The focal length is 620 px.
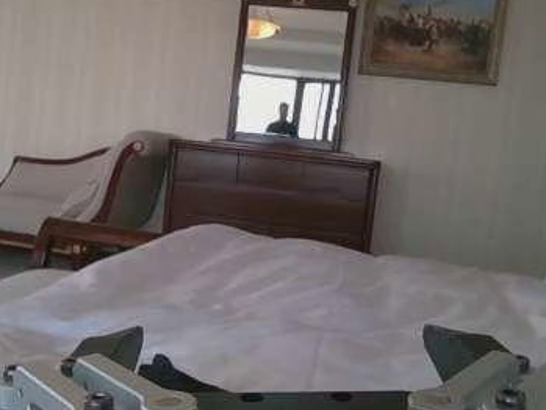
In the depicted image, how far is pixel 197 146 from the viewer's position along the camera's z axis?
3.257 m

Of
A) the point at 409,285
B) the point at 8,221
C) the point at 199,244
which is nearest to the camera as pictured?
the point at 409,285

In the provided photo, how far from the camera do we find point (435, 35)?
3.487 meters

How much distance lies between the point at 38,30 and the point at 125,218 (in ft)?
4.635

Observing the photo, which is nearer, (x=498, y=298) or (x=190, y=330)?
(x=190, y=330)

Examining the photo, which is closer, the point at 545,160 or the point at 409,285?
the point at 409,285

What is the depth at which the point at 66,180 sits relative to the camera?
143.71 inches

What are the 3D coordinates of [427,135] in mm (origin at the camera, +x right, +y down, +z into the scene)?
(877, -397, 3538)

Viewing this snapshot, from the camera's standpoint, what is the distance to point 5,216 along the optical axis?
3.138 m

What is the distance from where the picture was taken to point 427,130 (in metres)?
3.537

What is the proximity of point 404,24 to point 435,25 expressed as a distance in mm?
172

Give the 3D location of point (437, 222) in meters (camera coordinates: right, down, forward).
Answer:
(0.936, 0.101, 3.567)

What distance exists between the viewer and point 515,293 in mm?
1417

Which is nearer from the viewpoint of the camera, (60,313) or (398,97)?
(60,313)

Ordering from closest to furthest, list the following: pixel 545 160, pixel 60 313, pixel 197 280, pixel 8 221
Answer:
pixel 60 313, pixel 197 280, pixel 8 221, pixel 545 160

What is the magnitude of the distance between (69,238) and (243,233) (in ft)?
1.807

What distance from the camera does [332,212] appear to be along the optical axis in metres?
3.188

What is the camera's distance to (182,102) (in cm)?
368.5

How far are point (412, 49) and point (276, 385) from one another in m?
3.098

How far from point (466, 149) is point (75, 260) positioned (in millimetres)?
2196

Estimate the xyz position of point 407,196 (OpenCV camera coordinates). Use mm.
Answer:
(769, -51, 3578)

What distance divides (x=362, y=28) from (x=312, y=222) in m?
1.186

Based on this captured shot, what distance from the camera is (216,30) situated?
3.632m
